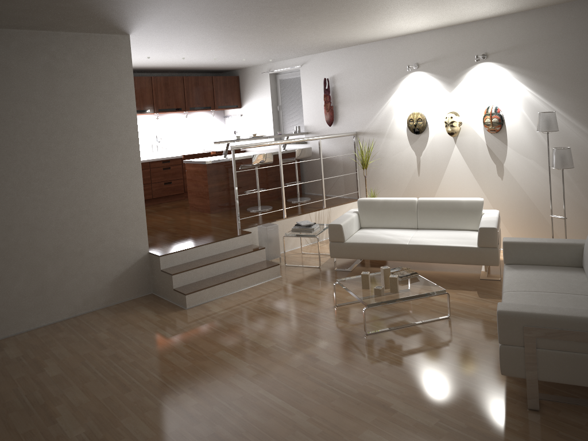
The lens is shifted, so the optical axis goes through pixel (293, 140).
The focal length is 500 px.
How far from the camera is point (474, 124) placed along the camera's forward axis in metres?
6.26

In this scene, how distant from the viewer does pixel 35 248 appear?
474cm

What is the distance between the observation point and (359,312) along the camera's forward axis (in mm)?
4557

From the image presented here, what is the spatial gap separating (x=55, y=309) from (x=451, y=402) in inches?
146

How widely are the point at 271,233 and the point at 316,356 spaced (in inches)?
98.5

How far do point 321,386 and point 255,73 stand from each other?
685cm

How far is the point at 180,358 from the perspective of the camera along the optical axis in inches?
154

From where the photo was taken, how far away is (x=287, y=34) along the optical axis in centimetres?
610

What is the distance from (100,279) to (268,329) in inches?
76.4

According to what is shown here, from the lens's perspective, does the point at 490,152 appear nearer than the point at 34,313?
No

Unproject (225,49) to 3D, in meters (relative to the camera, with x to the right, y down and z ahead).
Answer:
(-0.95, -1.25, 6.93)

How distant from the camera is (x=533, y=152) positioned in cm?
575

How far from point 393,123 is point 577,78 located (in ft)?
8.15

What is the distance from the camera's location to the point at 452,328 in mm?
4089

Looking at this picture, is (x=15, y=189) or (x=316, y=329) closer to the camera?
(x=316, y=329)

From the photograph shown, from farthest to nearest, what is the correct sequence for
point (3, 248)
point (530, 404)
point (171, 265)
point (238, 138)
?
point (238, 138), point (171, 265), point (3, 248), point (530, 404)

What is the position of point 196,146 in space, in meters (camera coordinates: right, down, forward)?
(-1.93, 0.13, 9.98)

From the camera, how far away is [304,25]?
5556 millimetres

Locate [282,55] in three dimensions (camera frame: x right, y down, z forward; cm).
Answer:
(-19, -137, 813)

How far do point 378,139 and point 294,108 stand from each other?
2.04m

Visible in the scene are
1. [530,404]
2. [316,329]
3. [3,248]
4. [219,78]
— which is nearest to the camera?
[530,404]

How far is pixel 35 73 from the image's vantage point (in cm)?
475

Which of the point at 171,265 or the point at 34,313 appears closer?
the point at 34,313
